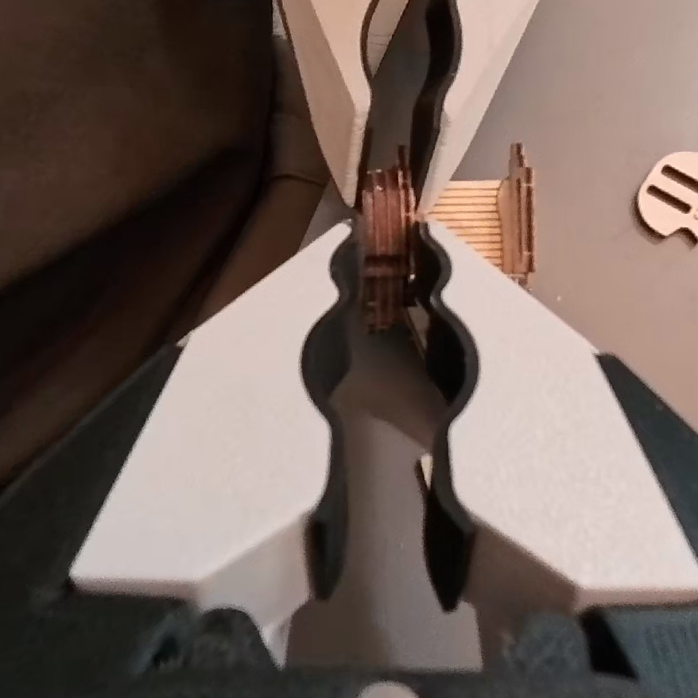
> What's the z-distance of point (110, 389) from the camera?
0.240 m
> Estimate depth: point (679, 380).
0.167 m
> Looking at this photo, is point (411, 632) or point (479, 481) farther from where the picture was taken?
point (411, 632)
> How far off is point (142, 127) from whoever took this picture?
0.214 m
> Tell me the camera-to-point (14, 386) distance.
0.224 m
